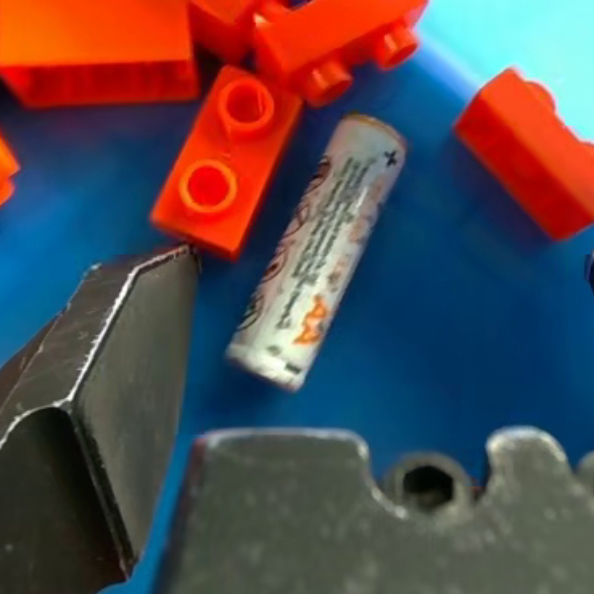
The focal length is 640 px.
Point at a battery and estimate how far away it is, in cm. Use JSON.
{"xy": [317, 251], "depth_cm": 11.0}
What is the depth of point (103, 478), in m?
0.063
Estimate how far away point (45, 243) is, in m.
0.112
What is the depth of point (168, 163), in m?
0.120
